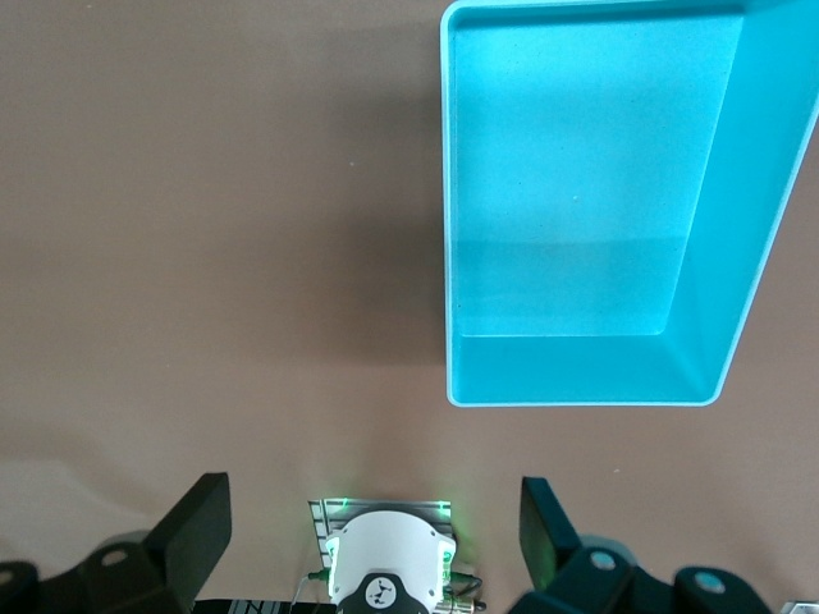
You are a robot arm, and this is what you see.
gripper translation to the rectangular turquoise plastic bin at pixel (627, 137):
19.7 centimeters right; 17.5 centimeters up; 27.7 centimeters forward
